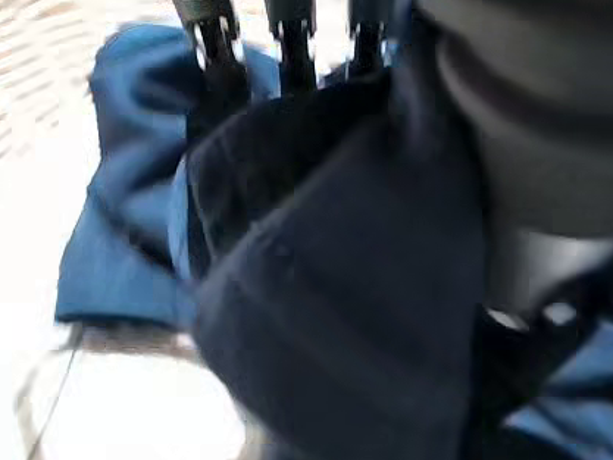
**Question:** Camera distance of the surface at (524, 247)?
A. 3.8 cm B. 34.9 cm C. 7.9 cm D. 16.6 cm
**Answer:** C

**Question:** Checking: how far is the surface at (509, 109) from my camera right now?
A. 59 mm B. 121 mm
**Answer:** A

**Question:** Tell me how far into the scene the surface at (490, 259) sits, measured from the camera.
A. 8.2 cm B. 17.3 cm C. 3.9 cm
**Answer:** A

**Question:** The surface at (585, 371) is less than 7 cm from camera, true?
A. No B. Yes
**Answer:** A

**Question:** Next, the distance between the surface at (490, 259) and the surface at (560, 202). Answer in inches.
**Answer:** 0.7 in

